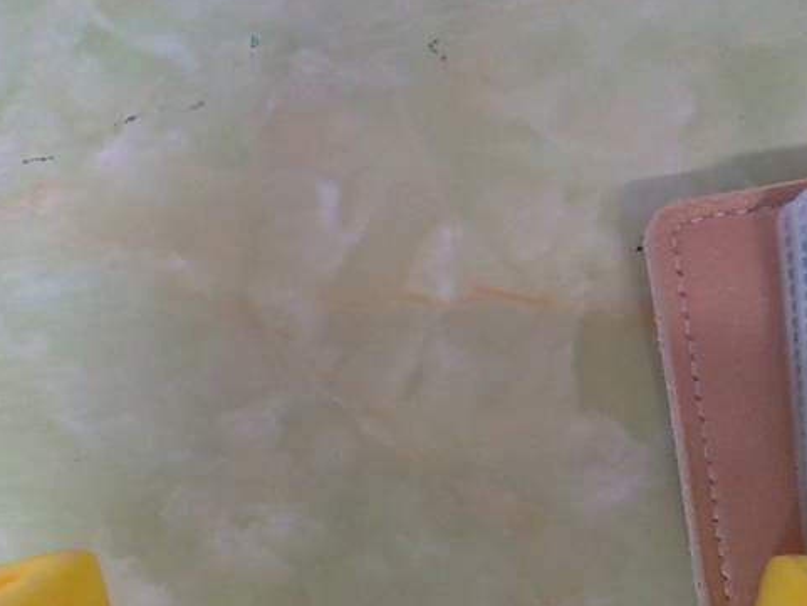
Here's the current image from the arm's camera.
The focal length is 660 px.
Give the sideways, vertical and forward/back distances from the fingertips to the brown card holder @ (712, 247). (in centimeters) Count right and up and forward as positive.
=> 3.8, 4.0, 1.7
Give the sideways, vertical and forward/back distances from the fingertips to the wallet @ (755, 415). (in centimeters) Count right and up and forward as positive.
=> 4.4, 2.0, 0.5
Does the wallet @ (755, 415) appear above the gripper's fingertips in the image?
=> yes
